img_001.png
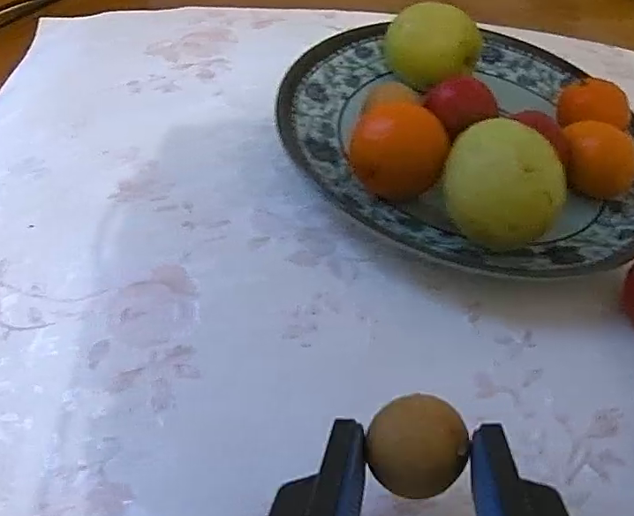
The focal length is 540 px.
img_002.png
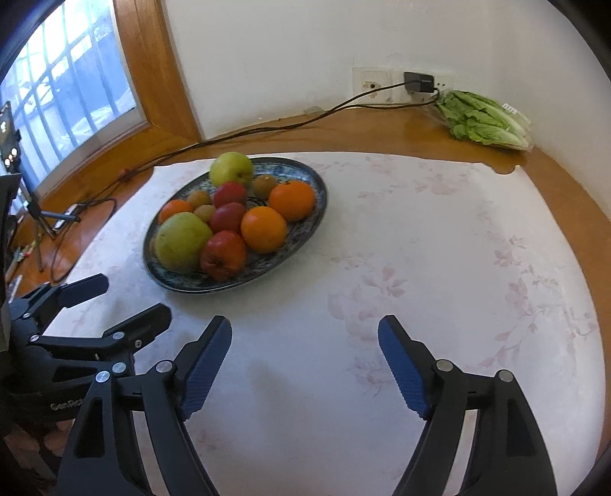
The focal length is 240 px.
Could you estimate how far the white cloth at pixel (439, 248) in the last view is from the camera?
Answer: 16.1 centimetres
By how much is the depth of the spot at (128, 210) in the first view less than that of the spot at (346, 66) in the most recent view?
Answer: 15.9 centimetres
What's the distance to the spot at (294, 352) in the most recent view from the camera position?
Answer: 12.9 centimetres
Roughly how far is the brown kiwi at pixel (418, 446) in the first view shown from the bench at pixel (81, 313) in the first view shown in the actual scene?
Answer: 12.1 centimetres
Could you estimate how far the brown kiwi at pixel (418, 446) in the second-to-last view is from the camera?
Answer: 10.8 centimetres
